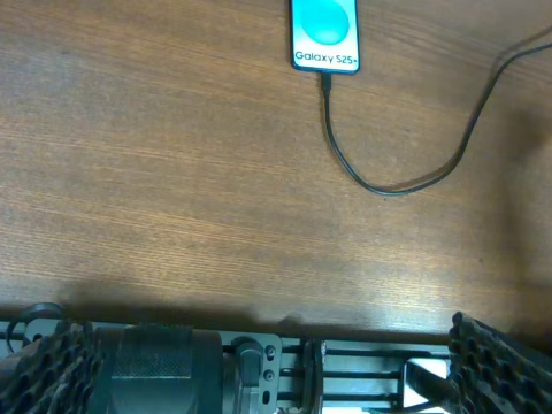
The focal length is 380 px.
how far do I still have to push forward to be even with the phone @ (x=324, y=18)
In cm, please. 37.4 cm or so.
Looking down from my wrist, is the phone @ (x=324, y=18) off to my left? Reply YES or NO. NO
